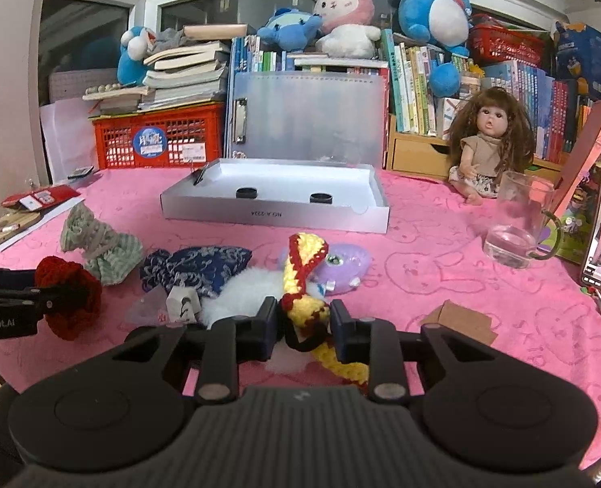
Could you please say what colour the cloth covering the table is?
Pink

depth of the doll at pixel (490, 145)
About 48.9 cm from the camera.

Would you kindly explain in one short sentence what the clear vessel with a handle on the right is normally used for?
It is normally used for holding or pouring drinks.

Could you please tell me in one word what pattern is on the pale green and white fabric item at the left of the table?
Checked

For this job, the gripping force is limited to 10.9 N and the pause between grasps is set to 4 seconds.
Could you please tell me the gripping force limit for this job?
The gripping force is limited to 10.9 N.

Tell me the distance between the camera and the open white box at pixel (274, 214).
Roughly 36.5 cm.

